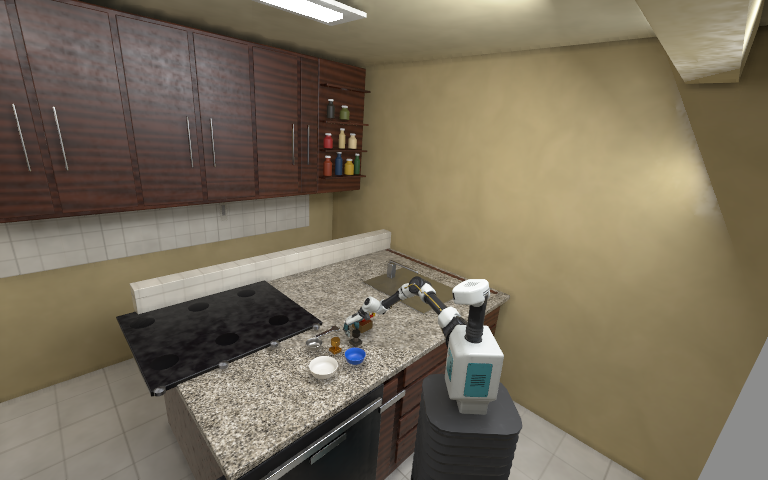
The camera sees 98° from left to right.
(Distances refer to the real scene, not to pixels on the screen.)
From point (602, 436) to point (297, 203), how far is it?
11.027 ft

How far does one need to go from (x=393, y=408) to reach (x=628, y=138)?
2.073m

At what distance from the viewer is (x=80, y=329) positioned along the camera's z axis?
2678 millimetres

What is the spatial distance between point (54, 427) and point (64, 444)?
21.0 cm

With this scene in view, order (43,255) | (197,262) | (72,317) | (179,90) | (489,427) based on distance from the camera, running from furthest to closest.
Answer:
1. (197,262)
2. (72,317)
3. (43,255)
4. (179,90)
5. (489,427)

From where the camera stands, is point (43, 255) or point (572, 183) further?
point (43, 255)

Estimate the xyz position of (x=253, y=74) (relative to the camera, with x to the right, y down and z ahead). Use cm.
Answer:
(-97.7, -123.9, 253.7)

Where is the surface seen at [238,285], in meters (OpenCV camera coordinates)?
(-1.053, 0.329, 2.452)

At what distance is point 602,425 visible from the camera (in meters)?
2.373

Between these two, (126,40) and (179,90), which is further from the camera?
(179,90)

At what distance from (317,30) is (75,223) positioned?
221.7cm

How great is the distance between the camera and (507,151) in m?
2.510

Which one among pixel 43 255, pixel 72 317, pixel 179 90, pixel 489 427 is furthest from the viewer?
pixel 72 317

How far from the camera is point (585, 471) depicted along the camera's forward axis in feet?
7.456

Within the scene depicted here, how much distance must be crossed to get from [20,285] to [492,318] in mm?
3392

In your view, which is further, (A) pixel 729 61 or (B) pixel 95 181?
(B) pixel 95 181

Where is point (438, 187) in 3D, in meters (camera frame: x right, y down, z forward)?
(0.482, -0.465, 2.999)

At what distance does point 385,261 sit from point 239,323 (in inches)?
58.77

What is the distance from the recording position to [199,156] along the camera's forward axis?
2426mm

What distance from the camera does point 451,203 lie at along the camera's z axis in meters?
2.932

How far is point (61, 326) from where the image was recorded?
2589mm

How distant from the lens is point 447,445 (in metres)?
1.289

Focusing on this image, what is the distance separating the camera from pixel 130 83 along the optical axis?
2038 mm
